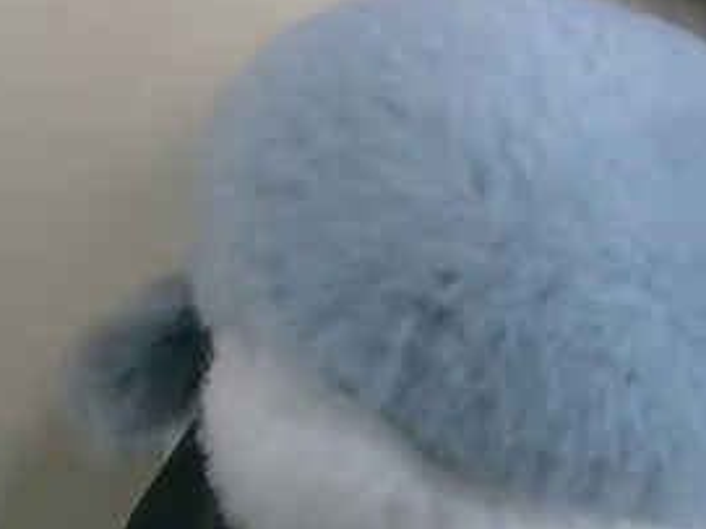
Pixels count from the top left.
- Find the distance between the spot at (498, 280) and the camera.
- 63mm.
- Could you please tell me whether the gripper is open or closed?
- It isn't possible to tell from this photo, as the gripper's jaws can't be clearly seen.
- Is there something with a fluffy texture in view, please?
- Yes, there is.
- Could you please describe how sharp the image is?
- Rather blurry and soft.
